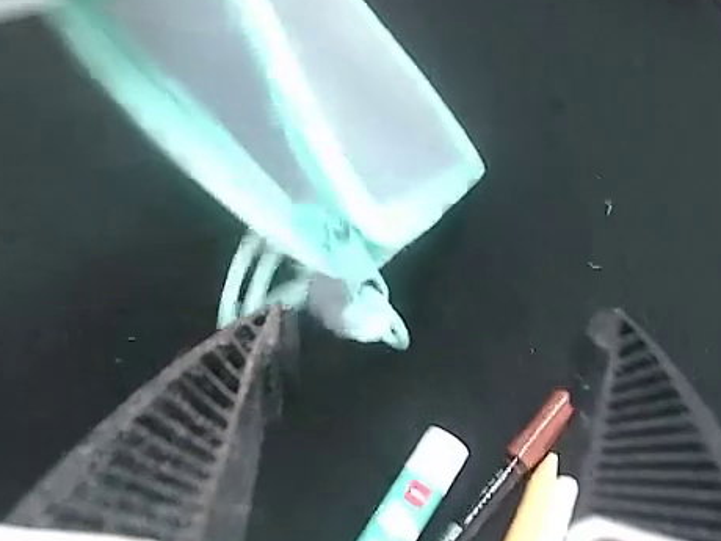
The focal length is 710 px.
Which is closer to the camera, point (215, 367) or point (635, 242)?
point (215, 367)

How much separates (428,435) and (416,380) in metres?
0.024

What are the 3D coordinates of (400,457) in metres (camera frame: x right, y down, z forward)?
(0.017, 0.081, 0.316)

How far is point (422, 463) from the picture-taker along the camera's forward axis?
12.46 inches

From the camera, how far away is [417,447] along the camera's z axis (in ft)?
1.044

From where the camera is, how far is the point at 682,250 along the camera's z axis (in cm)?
38.5

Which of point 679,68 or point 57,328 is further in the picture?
point 679,68

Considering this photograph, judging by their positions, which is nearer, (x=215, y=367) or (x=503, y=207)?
(x=215, y=367)

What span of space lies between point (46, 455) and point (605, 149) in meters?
0.308

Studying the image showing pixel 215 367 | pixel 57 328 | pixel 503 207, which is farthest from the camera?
pixel 503 207

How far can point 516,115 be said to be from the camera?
376 millimetres

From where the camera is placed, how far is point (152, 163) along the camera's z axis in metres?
0.315

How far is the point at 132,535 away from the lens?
82mm

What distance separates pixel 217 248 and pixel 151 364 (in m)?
0.056

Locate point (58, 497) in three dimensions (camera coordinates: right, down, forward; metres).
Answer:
(-0.035, 0.026, 0.086)

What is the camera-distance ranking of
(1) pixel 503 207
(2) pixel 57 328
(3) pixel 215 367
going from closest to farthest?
(3) pixel 215 367
(2) pixel 57 328
(1) pixel 503 207

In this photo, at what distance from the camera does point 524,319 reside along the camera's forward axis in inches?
13.72

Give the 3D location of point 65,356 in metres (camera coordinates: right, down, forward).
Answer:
(-0.117, 0.034, 0.287)

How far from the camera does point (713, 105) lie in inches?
16.39

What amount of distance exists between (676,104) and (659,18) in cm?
5.7

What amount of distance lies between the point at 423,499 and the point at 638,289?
0.157 metres

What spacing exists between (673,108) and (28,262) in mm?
348

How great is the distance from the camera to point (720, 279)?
1.268 feet
